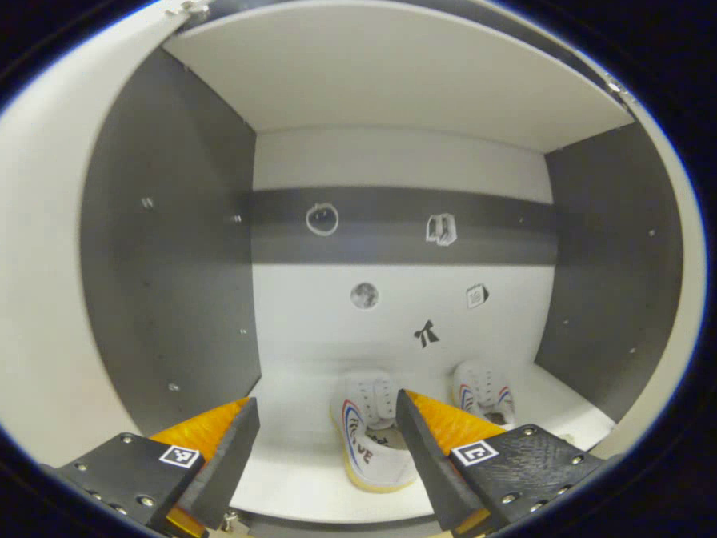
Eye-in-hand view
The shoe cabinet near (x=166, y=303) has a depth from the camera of 17 centimetres.
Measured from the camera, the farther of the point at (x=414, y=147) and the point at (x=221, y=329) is the point at (x=414, y=147).
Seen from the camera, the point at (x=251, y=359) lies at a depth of 34 centimetres.
